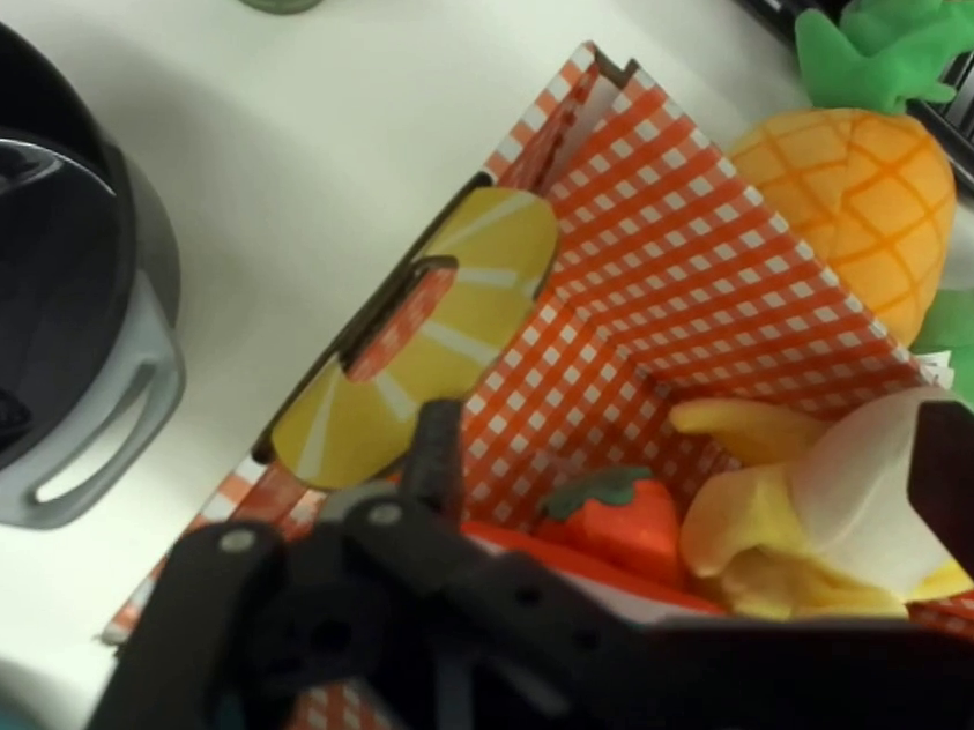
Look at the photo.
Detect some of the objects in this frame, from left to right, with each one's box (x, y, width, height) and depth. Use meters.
1. strawberry plush toy: [535, 467, 150, 121]; 0.253 m
2. banana plush toy: [671, 387, 303, 232]; 0.230 m

